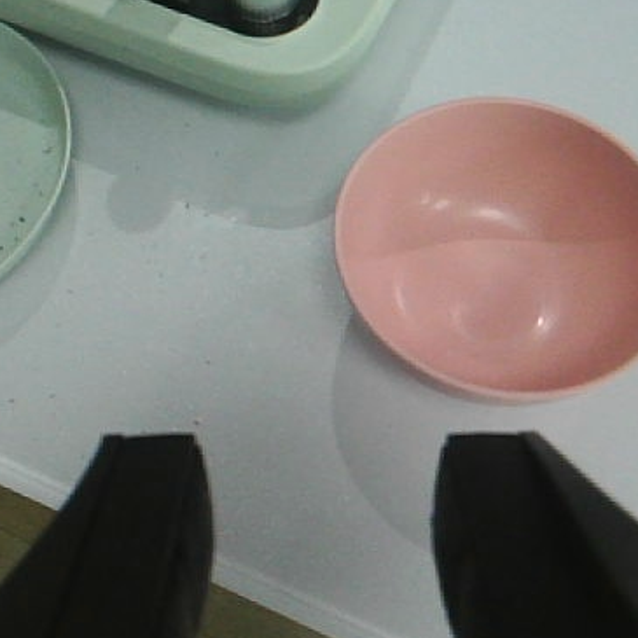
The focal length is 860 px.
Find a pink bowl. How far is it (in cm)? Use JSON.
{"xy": [507, 242], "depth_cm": 38.3}
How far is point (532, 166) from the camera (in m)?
0.377
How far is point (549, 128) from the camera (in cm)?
36.4
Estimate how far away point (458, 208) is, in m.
0.388
